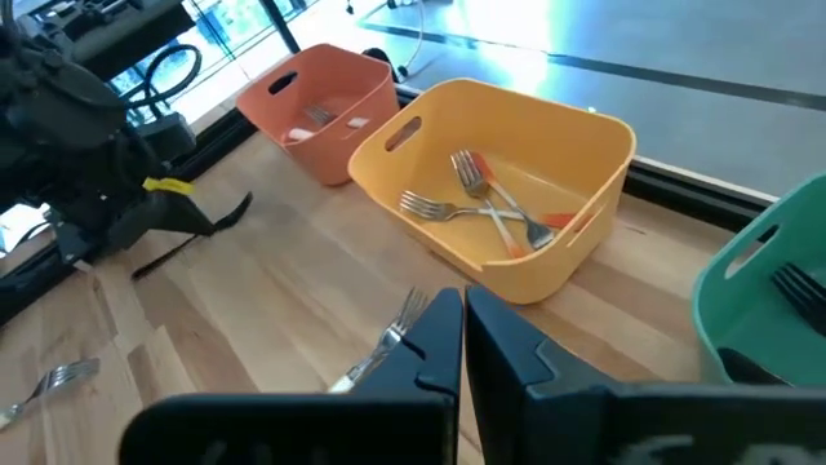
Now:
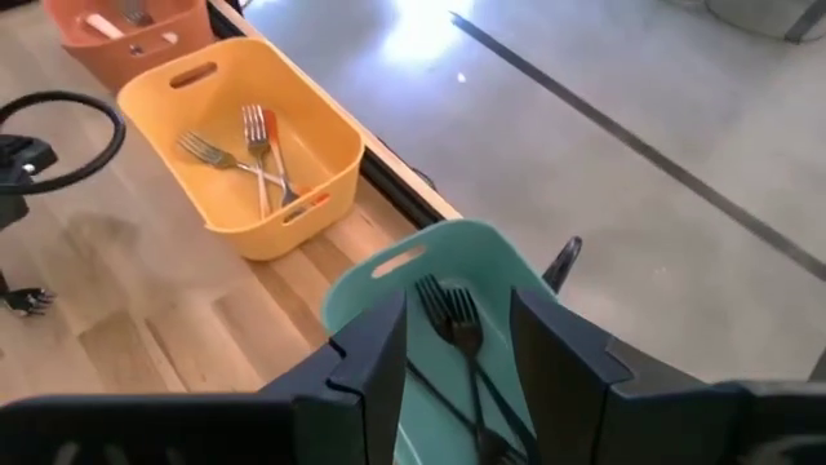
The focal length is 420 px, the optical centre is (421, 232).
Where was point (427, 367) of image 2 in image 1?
out of view
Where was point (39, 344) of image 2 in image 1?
hidden
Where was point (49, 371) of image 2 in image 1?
out of view
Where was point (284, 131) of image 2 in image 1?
[497, 167]
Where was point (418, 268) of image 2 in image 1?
[772, 257]
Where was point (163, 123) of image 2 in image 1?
[384, 189]
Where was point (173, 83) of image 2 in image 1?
[387, 146]
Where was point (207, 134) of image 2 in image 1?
[421, 192]
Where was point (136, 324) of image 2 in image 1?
hidden
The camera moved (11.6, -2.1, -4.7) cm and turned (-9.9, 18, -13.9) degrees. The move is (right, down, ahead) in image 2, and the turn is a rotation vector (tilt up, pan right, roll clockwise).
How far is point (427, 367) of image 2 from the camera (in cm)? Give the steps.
Match in image 1: out of view, so can't triangulate
Depth by eye ≈ 33.5 cm
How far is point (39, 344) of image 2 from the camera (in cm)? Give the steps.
Match in image 1: hidden, so can't triangulate
Depth by eye ≈ 32.5 cm
